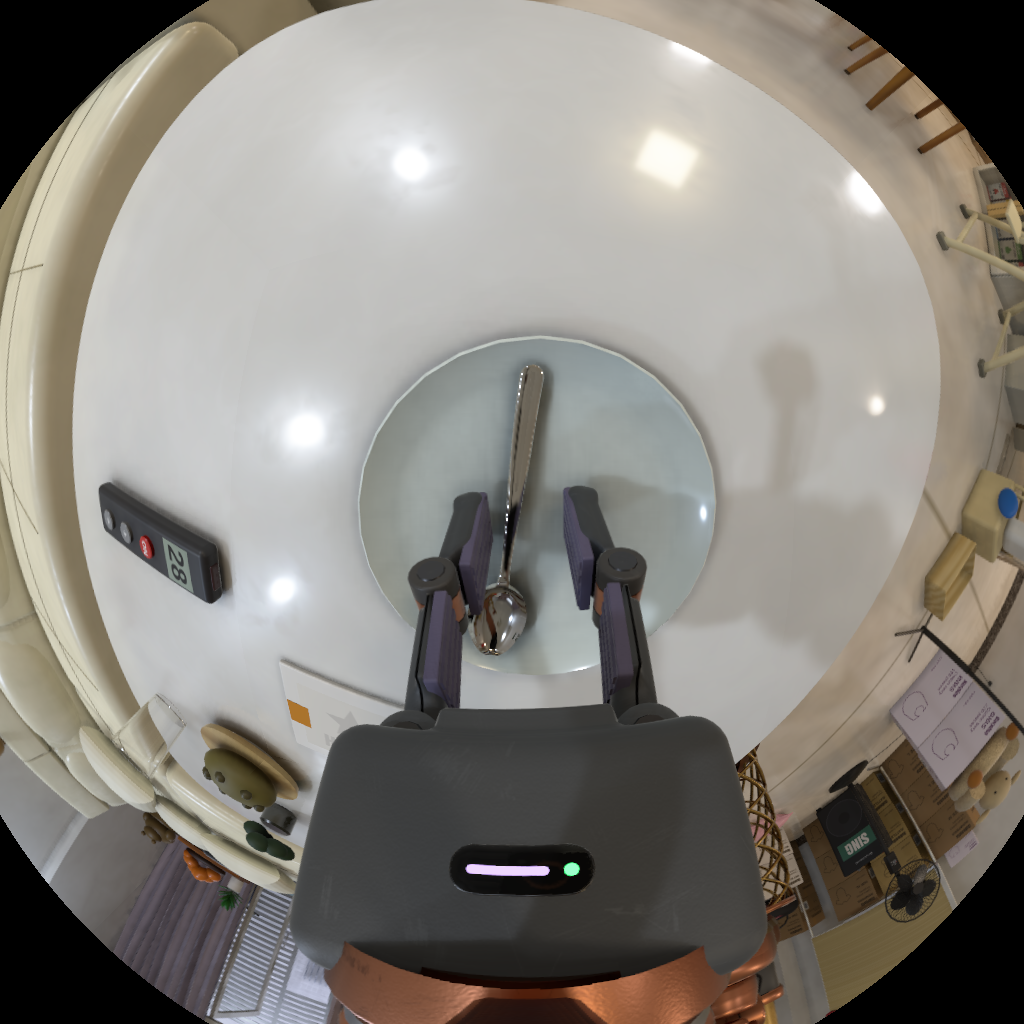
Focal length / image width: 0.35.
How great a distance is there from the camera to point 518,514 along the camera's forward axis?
0.147m

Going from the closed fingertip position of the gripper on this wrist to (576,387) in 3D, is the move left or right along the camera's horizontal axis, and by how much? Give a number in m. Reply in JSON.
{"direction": "right", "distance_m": 0.021}

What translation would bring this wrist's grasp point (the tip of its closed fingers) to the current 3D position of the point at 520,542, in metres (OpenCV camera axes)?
(-0.002, 0.005, 0.030)

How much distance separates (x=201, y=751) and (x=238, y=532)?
49.6 centimetres

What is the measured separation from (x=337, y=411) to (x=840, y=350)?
0.273m

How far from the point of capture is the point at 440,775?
43 millimetres

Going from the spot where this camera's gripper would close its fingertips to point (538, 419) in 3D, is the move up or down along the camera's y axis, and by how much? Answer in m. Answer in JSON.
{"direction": "up", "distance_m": 0.048}

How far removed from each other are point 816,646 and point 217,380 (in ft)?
1.455

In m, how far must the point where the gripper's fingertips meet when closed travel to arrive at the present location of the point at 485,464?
0.039

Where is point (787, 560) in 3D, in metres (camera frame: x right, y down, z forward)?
(0.165, 0.029, 0.169)

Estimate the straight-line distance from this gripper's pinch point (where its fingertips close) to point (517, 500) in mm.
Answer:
17

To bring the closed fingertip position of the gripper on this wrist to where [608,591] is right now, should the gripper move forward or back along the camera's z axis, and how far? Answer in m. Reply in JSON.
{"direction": "back", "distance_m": 0.044}

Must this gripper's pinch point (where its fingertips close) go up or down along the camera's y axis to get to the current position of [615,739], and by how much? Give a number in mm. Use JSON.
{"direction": "down", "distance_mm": 27}

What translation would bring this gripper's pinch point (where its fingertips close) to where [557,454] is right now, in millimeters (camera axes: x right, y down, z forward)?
(14, -34, 16)

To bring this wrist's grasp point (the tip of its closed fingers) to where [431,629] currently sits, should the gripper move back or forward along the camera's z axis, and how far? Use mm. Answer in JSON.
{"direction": "back", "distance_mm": 50}

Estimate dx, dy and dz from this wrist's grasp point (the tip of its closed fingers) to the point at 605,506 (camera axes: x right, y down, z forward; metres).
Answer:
(0.037, -0.011, 0.023)

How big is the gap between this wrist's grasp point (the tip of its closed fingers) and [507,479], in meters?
0.032

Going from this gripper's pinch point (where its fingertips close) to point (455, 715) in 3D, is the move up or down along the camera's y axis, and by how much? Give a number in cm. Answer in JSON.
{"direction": "down", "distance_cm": 2.8}

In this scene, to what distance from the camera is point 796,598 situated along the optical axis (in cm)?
17.8

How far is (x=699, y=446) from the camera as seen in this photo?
0.445 feet
